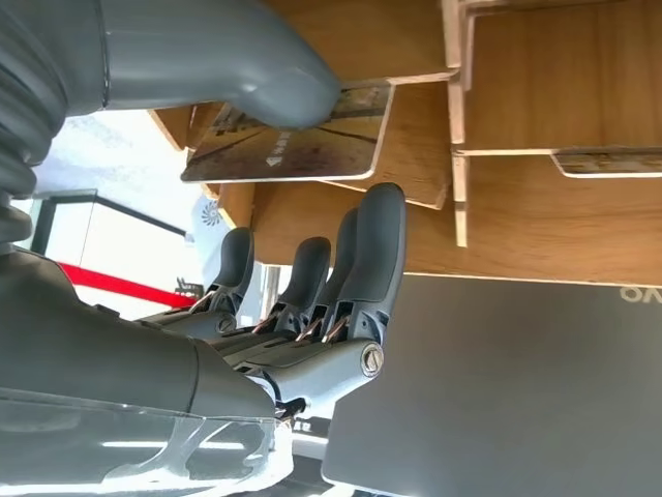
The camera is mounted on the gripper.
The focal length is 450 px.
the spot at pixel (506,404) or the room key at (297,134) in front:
The room key at (297,134).
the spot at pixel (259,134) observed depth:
13.0 centimeters.
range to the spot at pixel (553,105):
13.6 centimeters.
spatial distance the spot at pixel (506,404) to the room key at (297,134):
18.5 centimeters.
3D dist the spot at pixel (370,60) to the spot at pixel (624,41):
7.8 centimeters.
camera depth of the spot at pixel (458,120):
13.4 centimeters.
